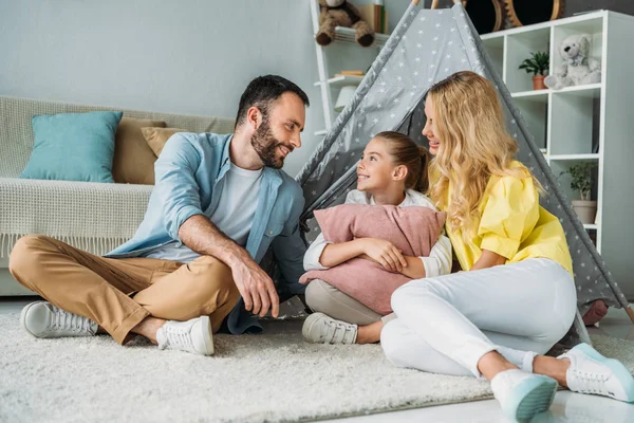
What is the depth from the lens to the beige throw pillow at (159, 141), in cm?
349.2
